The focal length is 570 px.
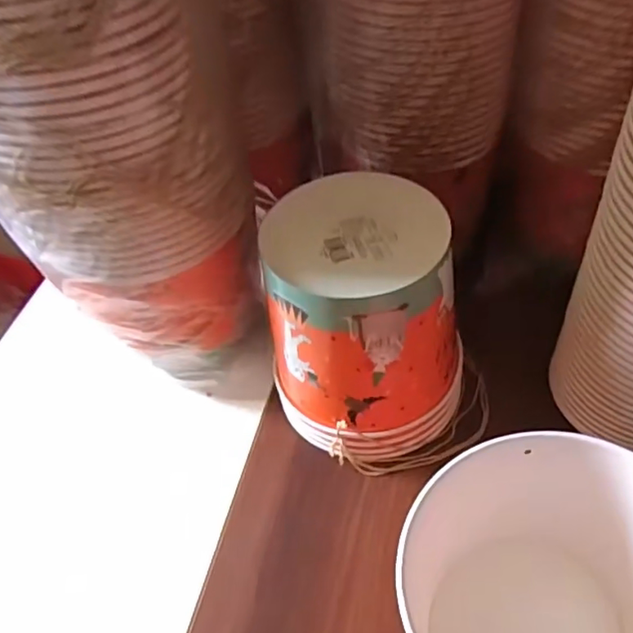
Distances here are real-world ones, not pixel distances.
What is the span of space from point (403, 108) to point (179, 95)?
0.18 m

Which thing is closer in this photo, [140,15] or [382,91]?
[140,15]

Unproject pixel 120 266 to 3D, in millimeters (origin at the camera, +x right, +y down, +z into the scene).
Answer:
(-134, -31, 435)

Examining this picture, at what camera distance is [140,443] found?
70.9 cm

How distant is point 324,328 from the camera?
14.85 inches

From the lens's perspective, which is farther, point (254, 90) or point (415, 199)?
point (254, 90)

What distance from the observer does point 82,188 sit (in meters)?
0.39

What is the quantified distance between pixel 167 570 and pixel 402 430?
0.42 metres

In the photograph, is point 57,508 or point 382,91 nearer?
point 382,91

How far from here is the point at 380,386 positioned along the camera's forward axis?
404mm

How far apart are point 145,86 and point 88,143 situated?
0.05m

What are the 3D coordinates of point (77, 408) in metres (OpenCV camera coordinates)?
(-0.260, 0.108, 0.668)

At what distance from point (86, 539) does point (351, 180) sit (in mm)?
494

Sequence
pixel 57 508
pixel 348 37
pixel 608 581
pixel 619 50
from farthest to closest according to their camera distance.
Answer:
pixel 57 508 > pixel 348 37 > pixel 619 50 > pixel 608 581

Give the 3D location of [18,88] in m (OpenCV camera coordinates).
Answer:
(-0.155, -0.118, 0.353)

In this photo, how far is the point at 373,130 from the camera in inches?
19.91

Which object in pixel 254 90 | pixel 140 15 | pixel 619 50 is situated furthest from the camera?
pixel 254 90

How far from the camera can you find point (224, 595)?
39.8 cm

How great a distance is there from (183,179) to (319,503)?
25.7 cm

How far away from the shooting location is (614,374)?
417 millimetres

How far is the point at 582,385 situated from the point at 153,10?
389 millimetres

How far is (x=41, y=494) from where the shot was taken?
2.047ft

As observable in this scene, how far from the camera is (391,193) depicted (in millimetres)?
432
